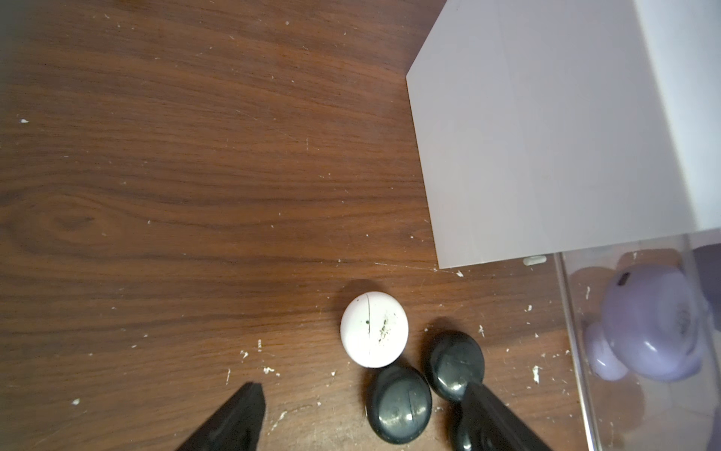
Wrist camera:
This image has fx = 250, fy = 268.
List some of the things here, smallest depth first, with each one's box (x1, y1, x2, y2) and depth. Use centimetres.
- white box: [407, 0, 721, 268]; 11.7 cm
- black round stone: [366, 363, 432, 444]; 17.0 cm
- white round stone: [340, 292, 409, 368]; 17.3 cm
- black round stone: [424, 331, 485, 402]; 18.7 cm

